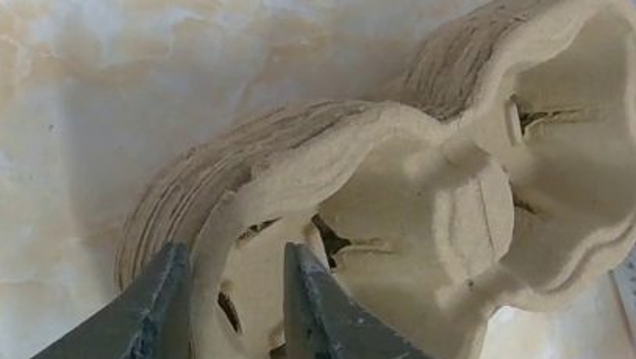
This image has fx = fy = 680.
Estimate the camera's range to the point at [361, 94]. Give it in meters.
Around 0.285 m.
What depth would a depth sensor at the camera report for the point at [586, 188]? Give it in meters.
Around 0.270 m.
Need depth of the point at [275, 8] from the camera. Give it in meters.
Around 0.255 m.
How far is the point at [361, 94] from the point at [543, 283]? Give it in meters.
Around 0.102 m.
Does the point at [99, 158] fall at a range of less than 0.4 m from the camera?
Yes.
